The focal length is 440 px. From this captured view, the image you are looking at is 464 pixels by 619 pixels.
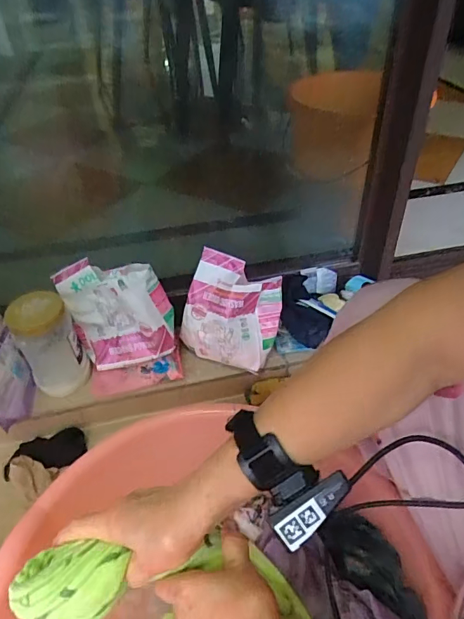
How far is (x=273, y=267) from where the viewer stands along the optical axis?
934mm

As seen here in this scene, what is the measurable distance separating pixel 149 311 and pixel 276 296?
0.766ft

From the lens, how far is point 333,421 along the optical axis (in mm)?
318

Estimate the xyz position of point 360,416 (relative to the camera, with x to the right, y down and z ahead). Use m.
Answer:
(0.094, 0.077, 0.317)

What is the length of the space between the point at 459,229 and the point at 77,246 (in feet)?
3.793

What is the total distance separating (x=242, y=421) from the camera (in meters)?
0.343

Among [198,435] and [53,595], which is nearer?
[53,595]

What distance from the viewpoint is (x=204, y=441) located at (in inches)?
24.29

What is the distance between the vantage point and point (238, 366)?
2.658 ft

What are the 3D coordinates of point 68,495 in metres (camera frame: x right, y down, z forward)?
(-0.207, 0.235, 0.552)

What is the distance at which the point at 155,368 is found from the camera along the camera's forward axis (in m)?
0.814

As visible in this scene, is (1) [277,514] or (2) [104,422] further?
(2) [104,422]

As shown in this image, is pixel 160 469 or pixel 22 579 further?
pixel 160 469

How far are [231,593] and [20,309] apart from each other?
0.555m

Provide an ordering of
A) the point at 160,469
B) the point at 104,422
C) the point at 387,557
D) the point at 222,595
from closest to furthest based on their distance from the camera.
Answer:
the point at 222,595
the point at 387,557
the point at 160,469
the point at 104,422

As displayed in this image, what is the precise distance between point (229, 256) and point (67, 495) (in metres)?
0.454

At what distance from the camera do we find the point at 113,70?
1962mm

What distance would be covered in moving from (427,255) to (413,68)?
1.640ft

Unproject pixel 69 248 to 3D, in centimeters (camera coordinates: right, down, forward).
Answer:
(-42.7, -16.1, 114.6)

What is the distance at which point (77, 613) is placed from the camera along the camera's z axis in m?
0.352

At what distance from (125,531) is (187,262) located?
91.0 cm

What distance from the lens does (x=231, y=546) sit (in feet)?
1.197

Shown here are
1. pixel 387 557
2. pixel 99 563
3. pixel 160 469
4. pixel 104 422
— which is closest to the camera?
pixel 99 563
